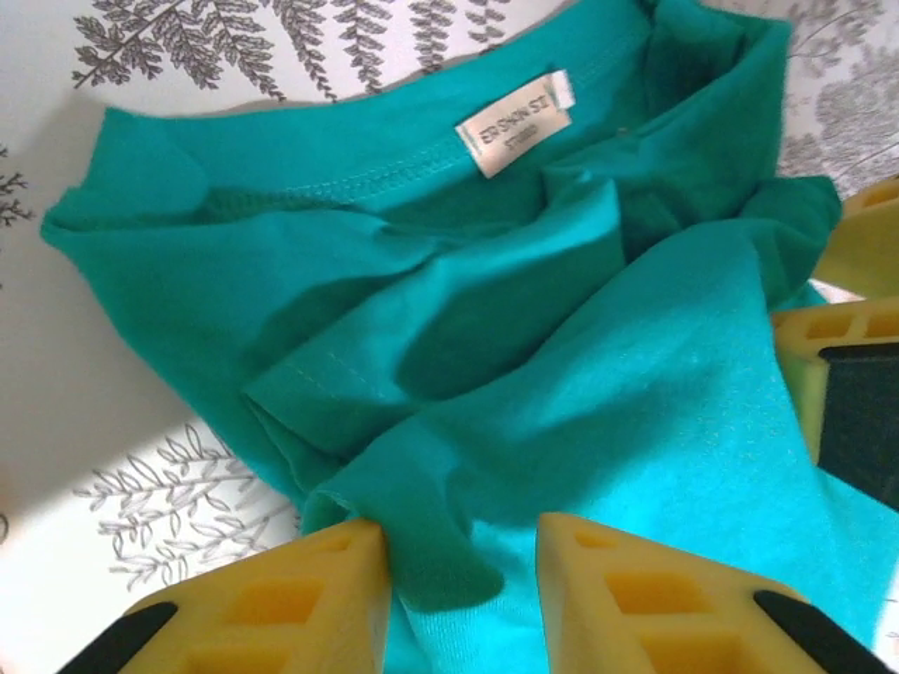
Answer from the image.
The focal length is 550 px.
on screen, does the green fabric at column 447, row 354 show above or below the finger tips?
above
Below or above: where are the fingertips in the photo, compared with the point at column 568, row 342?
below
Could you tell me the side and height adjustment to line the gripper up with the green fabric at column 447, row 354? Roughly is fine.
left by 0 cm / up by 1 cm
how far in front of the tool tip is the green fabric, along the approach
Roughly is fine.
5 cm
